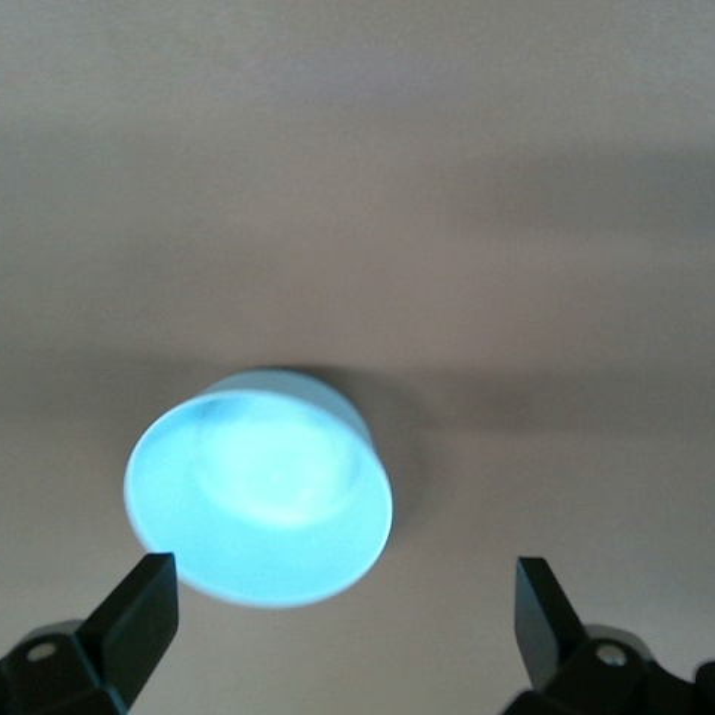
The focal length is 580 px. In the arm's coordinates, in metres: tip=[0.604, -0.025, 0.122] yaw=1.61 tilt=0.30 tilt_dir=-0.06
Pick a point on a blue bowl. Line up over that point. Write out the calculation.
Blue bowl: pixel (259, 484)
Spot straight below the gripper: (371, 380)
Error right in the image ≈ -0.060 m
Error up in the image ≈ -0.061 m
Image right, in the arm's axes = (cos(yaw), sin(yaw)) = (cos(1.61), sin(1.61)) = (-0.039, 0.999)
Image up, in the arm's axes = (-sin(yaw), cos(yaw)) = (-0.999, -0.039)
Move = error right × image right + error up × image up = -0.060 × (-0.039, 0.999) + (-0.061) × (-0.999, -0.039) = (0.063, -0.058) m
Target = tip + move = (0.604, -0.025) + (0.063, -0.058) = (0.667, -0.083) m
Length of the move = √(0.063² + (-0.058)²) = 0.086 m
Lined up already (within 0.02 m)? 0.086 ≥ 0.02, so no
